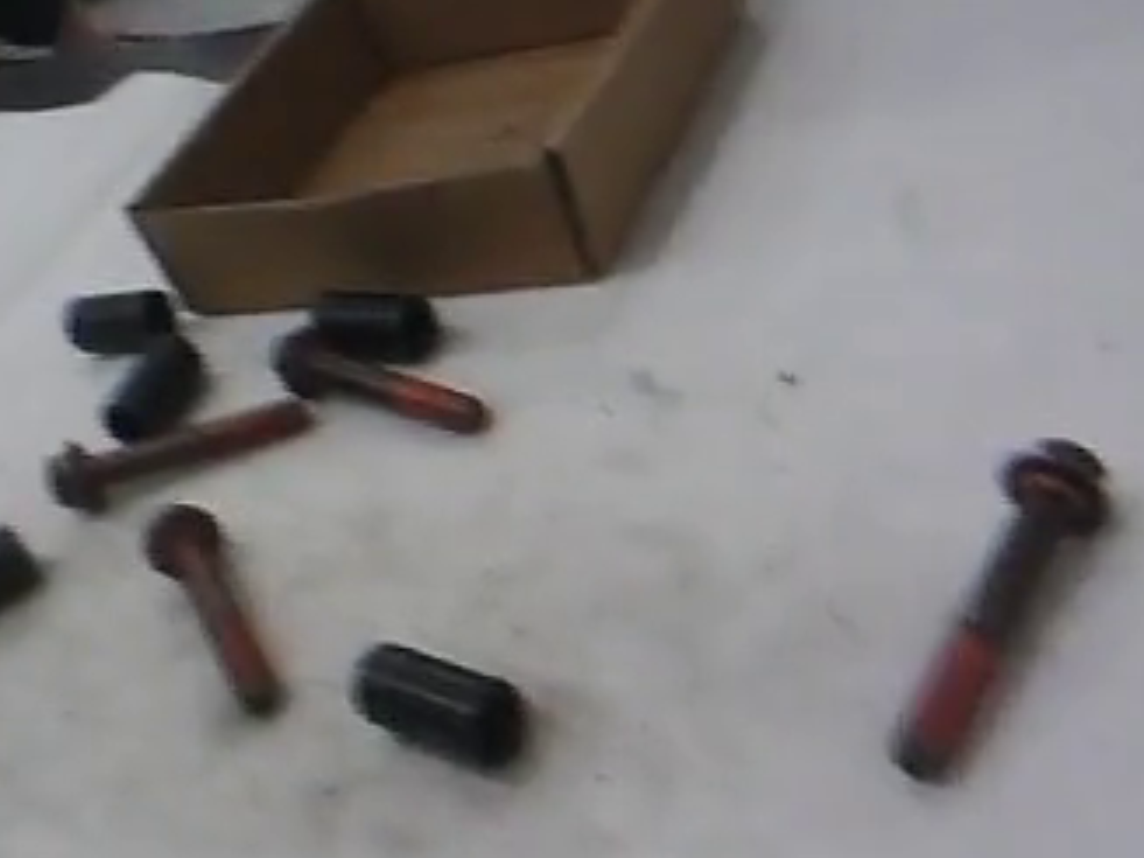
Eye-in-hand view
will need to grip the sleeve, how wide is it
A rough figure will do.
0.02 m
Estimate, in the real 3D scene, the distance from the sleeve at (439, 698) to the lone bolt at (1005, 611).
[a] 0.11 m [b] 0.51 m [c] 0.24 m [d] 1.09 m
a
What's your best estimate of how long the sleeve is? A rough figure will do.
0.04 m
